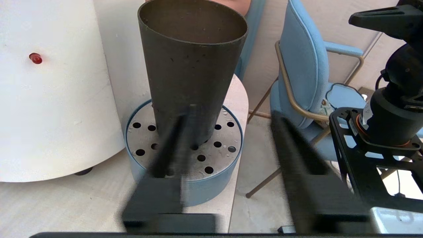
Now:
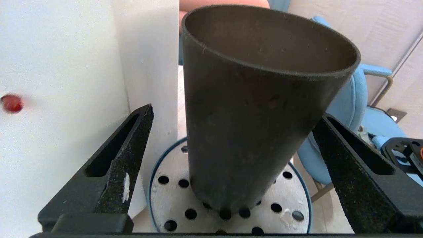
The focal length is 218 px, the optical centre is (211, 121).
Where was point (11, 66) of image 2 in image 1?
[34, 36]
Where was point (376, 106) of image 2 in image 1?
[348, 85]
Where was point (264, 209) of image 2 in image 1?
[208, 145]
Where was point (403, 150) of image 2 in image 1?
[346, 117]
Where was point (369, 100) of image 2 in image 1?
[343, 79]
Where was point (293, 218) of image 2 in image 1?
[228, 150]
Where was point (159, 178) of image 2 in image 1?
[133, 124]
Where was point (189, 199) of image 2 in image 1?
[154, 138]
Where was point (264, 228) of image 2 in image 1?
[206, 155]
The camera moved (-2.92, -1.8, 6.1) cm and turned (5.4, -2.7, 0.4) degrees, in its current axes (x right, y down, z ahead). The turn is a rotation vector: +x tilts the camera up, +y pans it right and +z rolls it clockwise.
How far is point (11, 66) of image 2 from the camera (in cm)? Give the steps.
Same point in image 1: (34, 36)
Lens distortion: small
With the camera's turn undone = (34, 36) rotated by (-5.4, 2.7, -0.4) degrees = (55, 63)
Disparity in x = 55 − 11 = 44 px
Pixels from centre = 55 − 211 = -156 px
Depth = (focal length × move right − pixels from centre × move ahead) ÷ disparity = (218 × (-2.92) − (-156) × 6.1) ÷ 44 = (-636.56 − (-951.6)) ÷ 44 = 315.04 ÷ 44 = 7.2 cm
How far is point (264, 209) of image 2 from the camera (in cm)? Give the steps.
Same point in image 1: (208, 145)
Lens distortion: small
With the camera's turn undone = (208, 145) rotated by (-5.4, 2.7, -0.4) degrees = (219, 166)
Disparity in x = 219 − 264 = -45 px
Pixels from centre = 219 − 211 = 8 px
Depth = (focal length × move right − pixels from centre × move ahead) ÷ disparity = (218 × (-2.92) − 8 × 6.1) ÷ (-45) = (-636.56 − 48.8) ÷ (-45) = -685.36 ÷ (-45) = 15.2 cm
